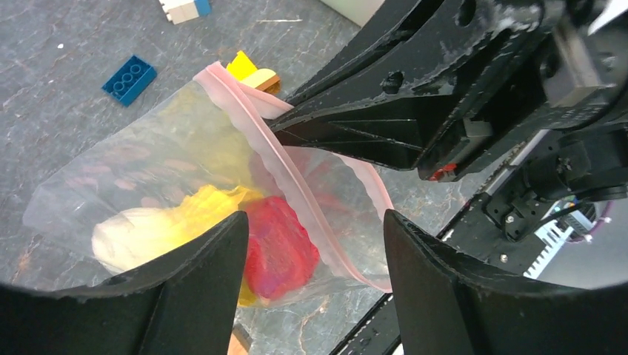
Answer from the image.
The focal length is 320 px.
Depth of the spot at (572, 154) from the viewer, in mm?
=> About 357 millimetres.
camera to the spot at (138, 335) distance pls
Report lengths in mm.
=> Somewhere near 59 millimetres.
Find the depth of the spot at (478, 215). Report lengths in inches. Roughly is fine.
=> That's 18 inches.
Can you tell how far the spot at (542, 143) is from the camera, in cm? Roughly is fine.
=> That's 47 centimetres.
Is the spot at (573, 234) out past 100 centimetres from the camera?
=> no
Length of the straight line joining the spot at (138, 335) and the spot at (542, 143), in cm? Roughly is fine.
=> That's roughly 56 centimetres.
